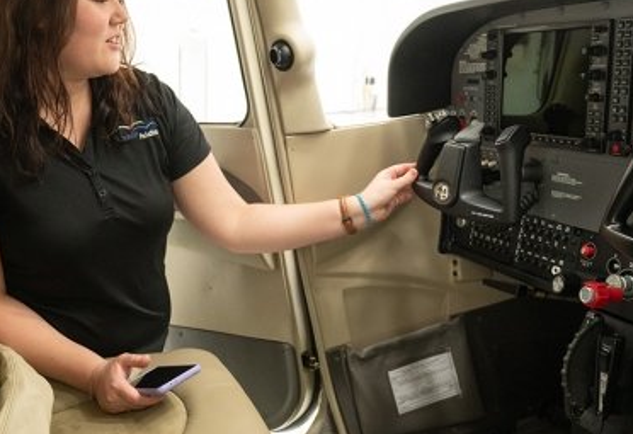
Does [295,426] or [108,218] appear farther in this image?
[295,426]

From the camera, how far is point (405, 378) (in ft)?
7.08

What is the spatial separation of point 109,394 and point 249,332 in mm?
787

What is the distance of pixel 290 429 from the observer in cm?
217

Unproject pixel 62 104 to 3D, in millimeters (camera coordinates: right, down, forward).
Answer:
(-512, -226, 1551)

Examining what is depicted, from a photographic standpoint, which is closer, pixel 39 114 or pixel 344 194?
pixel 39 114

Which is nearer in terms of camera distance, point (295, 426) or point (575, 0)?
point (575, 0)

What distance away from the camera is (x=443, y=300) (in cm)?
219

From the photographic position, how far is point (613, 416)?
1.61 metres

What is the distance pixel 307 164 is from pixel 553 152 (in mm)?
609

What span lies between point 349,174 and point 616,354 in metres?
0.81

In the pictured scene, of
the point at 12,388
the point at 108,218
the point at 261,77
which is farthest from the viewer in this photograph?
the point at 261,77

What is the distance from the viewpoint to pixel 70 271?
5.16ft

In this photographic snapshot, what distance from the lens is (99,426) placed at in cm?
144

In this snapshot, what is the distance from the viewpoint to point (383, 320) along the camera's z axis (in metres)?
2.16

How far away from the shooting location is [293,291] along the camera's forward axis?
2.12m

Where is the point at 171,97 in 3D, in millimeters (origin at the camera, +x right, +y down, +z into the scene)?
(-330, -269, 1749)

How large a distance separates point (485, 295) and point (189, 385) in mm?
982

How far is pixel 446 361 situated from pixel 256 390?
56cm

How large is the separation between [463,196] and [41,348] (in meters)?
0.98

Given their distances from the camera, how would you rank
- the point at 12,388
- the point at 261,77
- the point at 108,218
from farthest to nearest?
the point at 261,77, the point at 108,218, the point at 12,388

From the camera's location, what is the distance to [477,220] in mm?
1798

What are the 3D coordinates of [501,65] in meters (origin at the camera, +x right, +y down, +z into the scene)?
(0.45, -0.37, 1.91)
